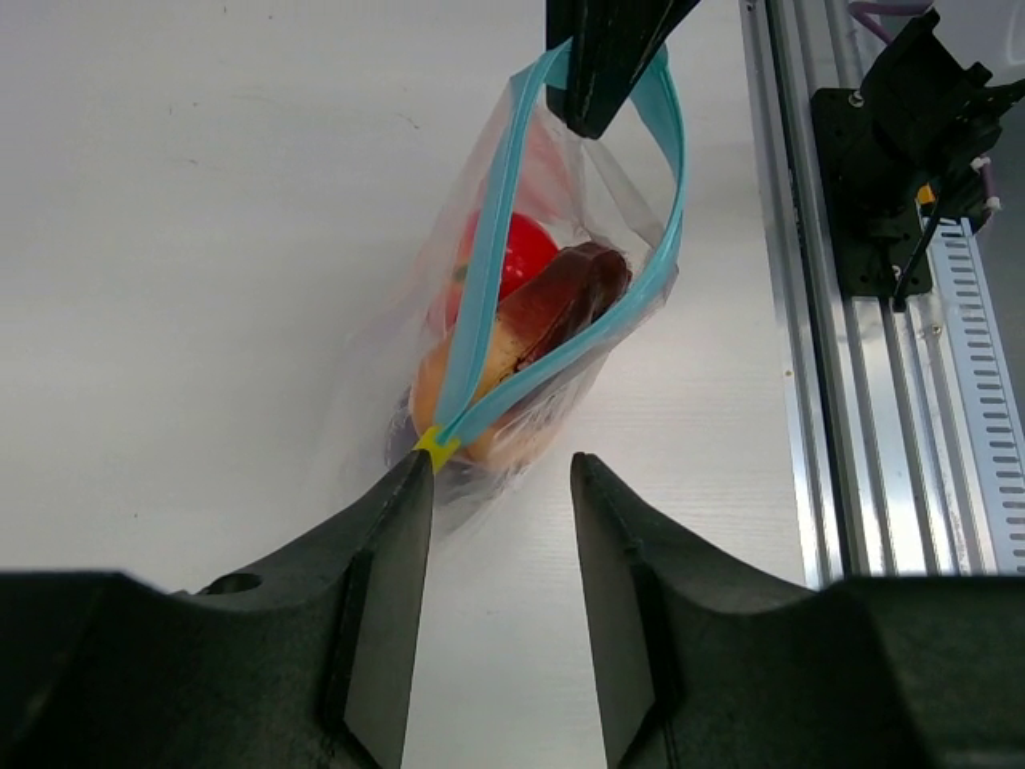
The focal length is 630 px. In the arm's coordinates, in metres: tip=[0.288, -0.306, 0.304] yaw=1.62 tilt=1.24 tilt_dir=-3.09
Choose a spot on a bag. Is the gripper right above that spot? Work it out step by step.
Bag: pixel (457, 375)
Going straight down, the gripper lands at: (511, 577)
Error right in the image ≈ -0.013 m
Error up in the image ≈ 0.023 m
Image right, in the arm's axes = (cos(yaw), sin(yaw)) = (cos(1.62), sin(1.62)) = (-0.049, 0.999)
Image up, in the arm's axes = (-sin(yaw), cos(yaw)) = (-0.999, -0.049)
Move = error right × image right + error up × image up = -0.013 × (-0.049, 0.999) + 0.023 × (-0.999, -0.049) = (-0.022, -0.014) m
Goal = tip + move = (0.288, -0.306) + (-0.022, -0.014) = (0.266, -0.320) m
Length of the move = √((-0.022)² + (-0.014)²) = 0.026 m
Lined up (within 0.02 m)? 0.026 ≥ 0.02, so no
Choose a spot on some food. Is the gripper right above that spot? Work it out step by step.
Food: pixel (567, 297)
Going straight down, the gripper lands at: (511, 577)
Error right in the image ≈ 0.015 m
Error up in the image ≈ 0.049 m
Image right, in the arm's axes = (cos(yaw), sin(yaw)) = (cos(1.62), sin(1.62)) = (-0.049, 0.999)
Image up, in the arm's axes = (-sin(yaw), cos(yaw)) = (-0.999, -0.049)
Move = error right × image right + error up × image up = 0.015 × (-0.049, 0.999) + 0.049 × (-0.999, -0.049) = (-0.050, 0.013) m
Goal = tip + move = (0.288, -0.306) + (-0.050, 0.013) = (0.238, -0.293) m
Length of the move = √((-0.050)² + 0.013²) = 0.052 m
Lined up (within 0.02 m)? 0.052 ≥ 0.02, so no
